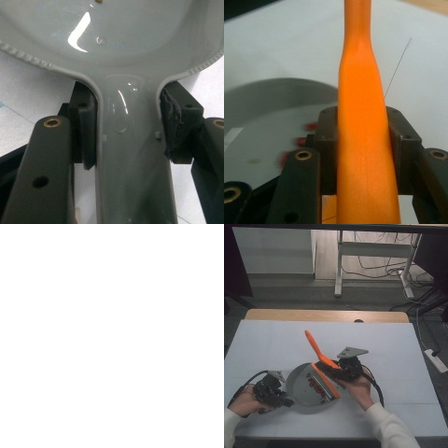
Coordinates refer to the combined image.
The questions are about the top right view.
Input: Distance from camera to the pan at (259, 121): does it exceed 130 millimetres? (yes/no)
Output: Yes
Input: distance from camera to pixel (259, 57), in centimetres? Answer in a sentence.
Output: The z-distance from the camera to pixel (259, 57) is 30 centimetres.
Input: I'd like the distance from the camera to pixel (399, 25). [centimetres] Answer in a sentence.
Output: Pixel (399, 25) sits 31 centimetres from the camera.
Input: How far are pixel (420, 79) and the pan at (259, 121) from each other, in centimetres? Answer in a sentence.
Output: The straight-line distance between pixel (420, 79) and the pan at (259, 121) is 19 centimetres.
